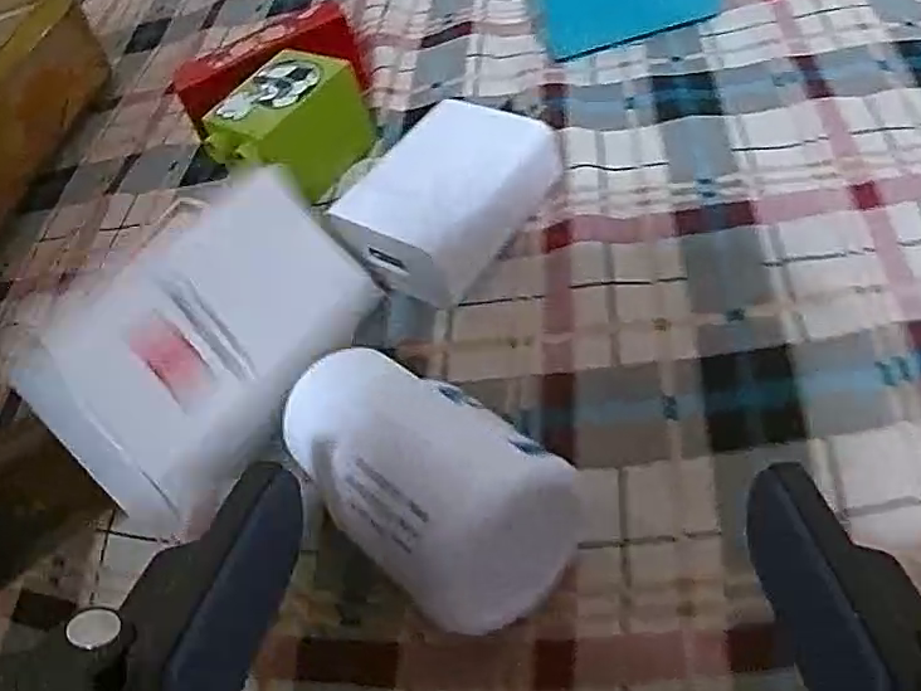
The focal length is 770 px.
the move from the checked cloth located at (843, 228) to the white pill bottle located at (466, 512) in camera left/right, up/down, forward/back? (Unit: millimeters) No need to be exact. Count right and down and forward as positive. -87, +47, -64
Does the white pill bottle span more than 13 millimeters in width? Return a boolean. true
